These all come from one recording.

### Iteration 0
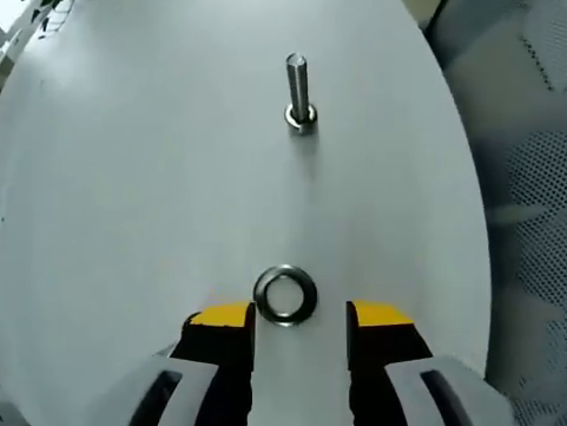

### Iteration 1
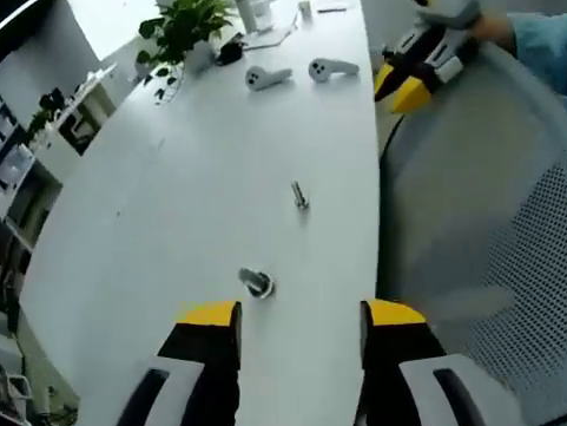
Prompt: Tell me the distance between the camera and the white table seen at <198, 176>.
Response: 51.9 centimetres

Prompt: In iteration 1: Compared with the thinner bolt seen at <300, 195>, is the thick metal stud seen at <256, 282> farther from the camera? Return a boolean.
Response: false

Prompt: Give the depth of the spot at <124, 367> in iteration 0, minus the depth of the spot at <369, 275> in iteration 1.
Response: -17.7 centimetres

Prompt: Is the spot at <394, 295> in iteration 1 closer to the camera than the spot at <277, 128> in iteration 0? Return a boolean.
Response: false

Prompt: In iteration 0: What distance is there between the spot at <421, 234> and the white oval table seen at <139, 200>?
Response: 19.6 centimetres

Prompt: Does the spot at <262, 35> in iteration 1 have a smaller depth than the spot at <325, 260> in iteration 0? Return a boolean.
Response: false

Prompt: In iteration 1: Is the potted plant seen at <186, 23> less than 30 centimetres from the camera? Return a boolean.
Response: false

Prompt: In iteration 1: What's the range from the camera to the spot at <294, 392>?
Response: 26.6 centimetres

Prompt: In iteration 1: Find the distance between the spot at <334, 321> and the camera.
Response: 30.4 centimetres

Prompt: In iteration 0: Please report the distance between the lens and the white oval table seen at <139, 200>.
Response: 16.4 centimetres

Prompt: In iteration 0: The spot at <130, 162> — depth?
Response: 17.2 centimetres

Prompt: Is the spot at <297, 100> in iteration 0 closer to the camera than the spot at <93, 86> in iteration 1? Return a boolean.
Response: true

